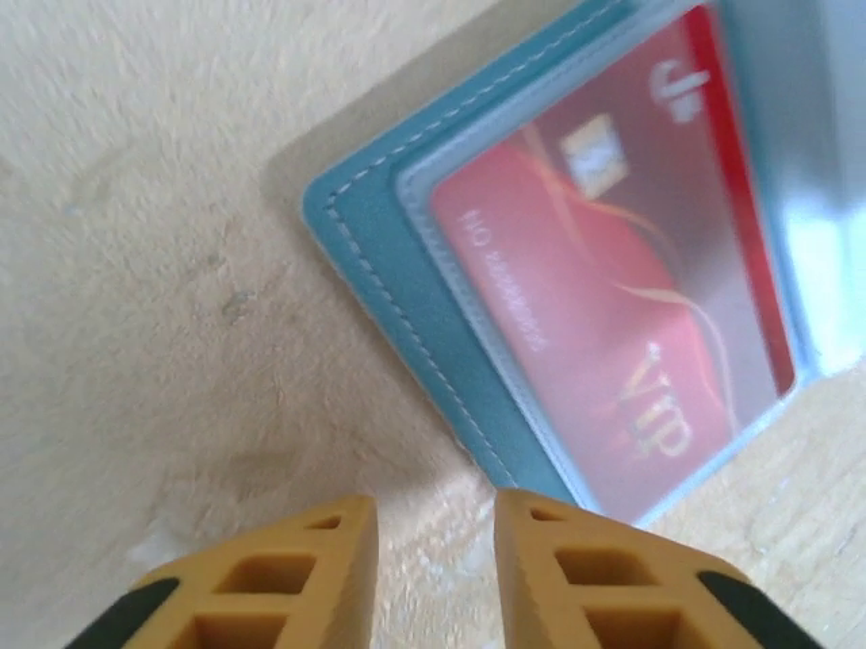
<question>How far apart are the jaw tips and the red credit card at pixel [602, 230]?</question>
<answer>That's about 5.7 centimeters.</answer>
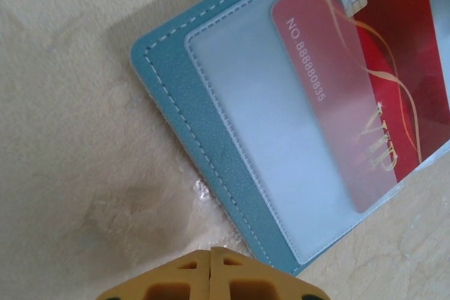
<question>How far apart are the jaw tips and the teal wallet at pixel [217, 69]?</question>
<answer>That's about 5.9 centimeters.</answer>
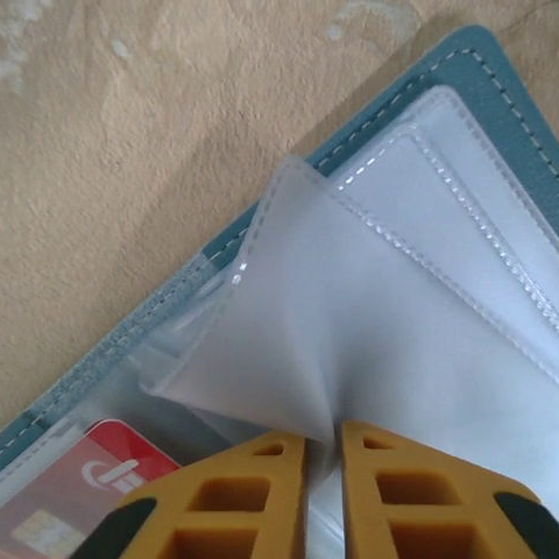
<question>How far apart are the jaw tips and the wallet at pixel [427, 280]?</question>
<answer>That's about 4.1 centimeters.</answer>
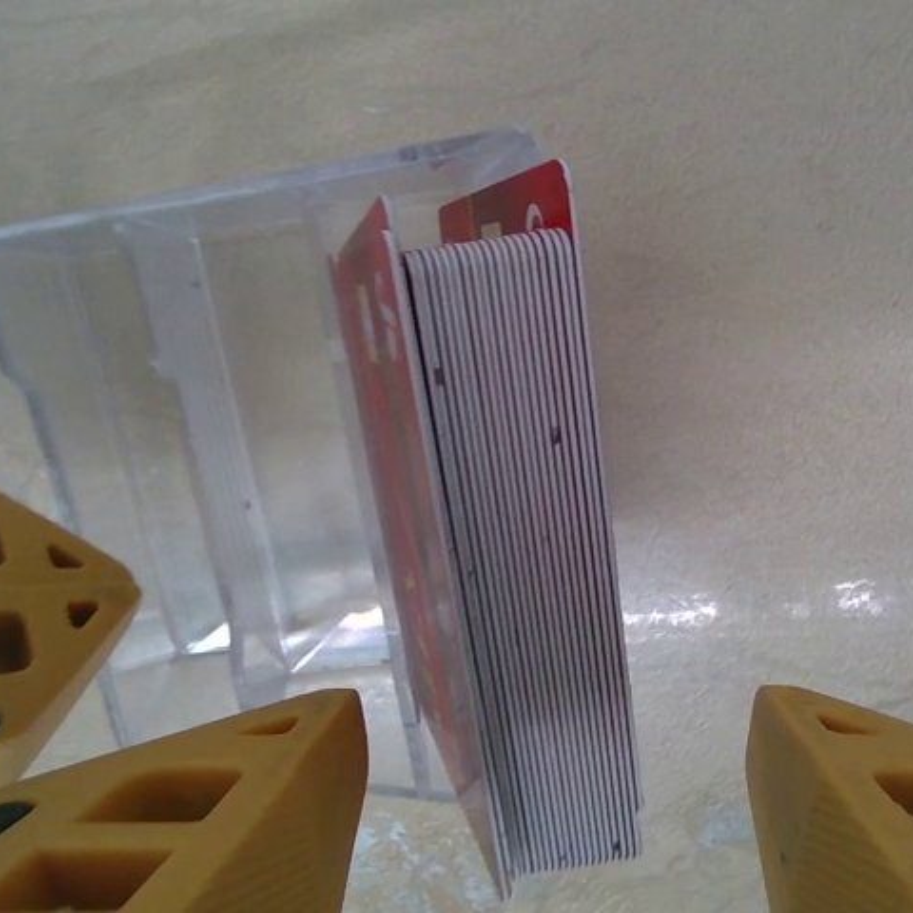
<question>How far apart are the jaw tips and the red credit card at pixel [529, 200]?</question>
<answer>That's about 6.5 centimeters.</answer>
